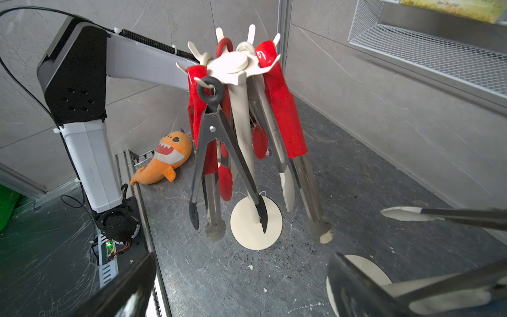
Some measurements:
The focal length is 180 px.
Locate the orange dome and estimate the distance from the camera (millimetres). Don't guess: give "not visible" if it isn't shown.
not visible
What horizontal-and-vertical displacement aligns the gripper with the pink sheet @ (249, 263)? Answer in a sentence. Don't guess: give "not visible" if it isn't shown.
not visible
Is a cream utensil rack visible? (Y/N)
Y
